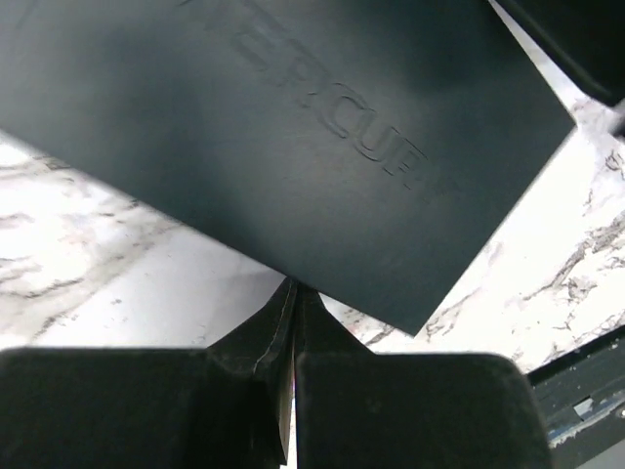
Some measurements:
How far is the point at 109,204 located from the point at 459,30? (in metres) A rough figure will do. 0.11
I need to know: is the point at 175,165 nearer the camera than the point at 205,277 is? yes
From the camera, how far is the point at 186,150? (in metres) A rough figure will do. 0.09
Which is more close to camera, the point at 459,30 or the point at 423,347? point at 459,30
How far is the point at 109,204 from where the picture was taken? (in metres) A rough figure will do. 0.12
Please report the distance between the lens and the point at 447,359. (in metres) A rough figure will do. 0.03
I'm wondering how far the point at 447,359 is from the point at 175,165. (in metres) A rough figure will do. 0.08
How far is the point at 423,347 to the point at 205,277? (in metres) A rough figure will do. 0.12
